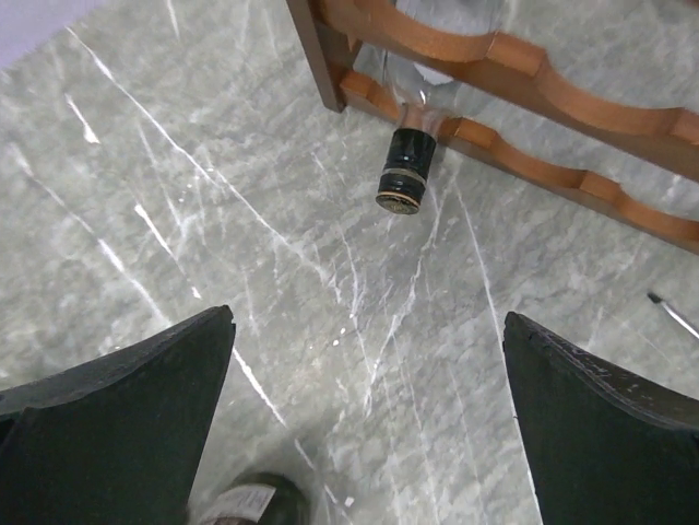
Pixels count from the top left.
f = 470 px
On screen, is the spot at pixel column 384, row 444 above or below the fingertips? below
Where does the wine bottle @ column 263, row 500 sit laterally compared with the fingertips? 7cm to the left
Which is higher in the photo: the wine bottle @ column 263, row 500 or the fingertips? the fingertips
